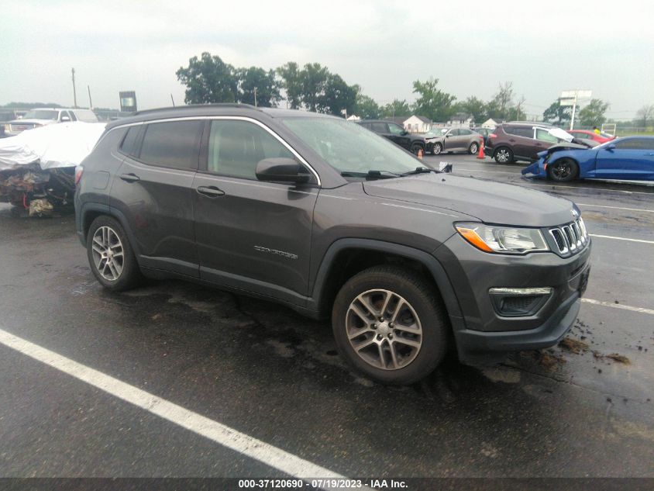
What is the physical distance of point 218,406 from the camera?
2.85 metres

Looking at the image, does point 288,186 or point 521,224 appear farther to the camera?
point 288,186

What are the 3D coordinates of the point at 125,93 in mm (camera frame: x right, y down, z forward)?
(-15212, -11447, 36177)

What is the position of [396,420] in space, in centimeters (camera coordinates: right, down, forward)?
(39, 99, 273)

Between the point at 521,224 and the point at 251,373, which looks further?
the point at 251,373

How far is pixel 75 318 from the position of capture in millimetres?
4135

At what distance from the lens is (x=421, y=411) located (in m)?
2.81

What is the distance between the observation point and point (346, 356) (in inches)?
126

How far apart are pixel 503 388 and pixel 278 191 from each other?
1971mm

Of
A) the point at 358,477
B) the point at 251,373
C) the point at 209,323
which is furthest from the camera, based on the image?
the point at 209,323

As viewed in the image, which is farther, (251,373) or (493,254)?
(251,373)

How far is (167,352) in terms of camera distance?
353cm

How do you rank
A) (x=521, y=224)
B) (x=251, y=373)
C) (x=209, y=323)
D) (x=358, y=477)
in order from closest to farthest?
(x=358, y=477) < (x=521, y=224) < (x=251, y=373) < (x=209, y=323)

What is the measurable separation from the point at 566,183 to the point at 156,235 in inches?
506

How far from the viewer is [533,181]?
1415 cm

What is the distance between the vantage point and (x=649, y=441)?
253 cm

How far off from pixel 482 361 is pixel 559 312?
53 centimetres

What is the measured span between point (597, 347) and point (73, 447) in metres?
3.54

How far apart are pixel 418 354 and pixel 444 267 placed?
22.7 inches

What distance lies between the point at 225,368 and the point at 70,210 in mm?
7662

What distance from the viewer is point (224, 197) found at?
360 cm

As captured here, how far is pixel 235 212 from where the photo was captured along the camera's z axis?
3542 mm

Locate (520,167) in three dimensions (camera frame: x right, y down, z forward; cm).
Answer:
(787, -315, 1954)
